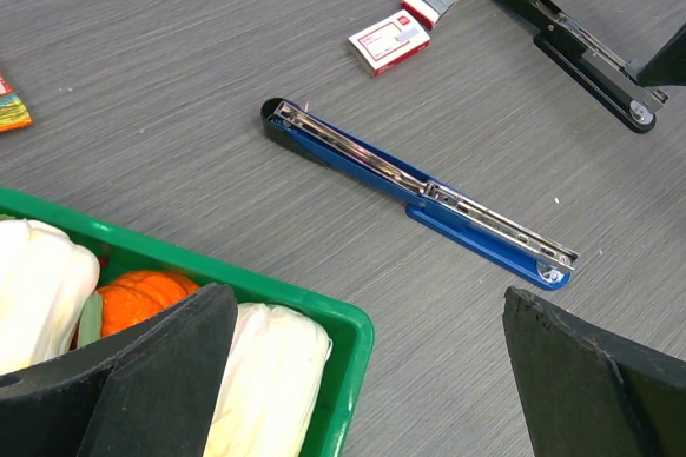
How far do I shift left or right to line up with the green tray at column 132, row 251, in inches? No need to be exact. left 5 in
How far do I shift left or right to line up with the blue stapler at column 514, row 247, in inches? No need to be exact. right 5 in
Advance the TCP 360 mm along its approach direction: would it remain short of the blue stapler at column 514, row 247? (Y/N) N
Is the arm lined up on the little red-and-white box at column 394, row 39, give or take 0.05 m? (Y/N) N
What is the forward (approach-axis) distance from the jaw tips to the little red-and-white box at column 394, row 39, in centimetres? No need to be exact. about 32 cm
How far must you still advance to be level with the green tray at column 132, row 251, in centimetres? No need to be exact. about 9 cm
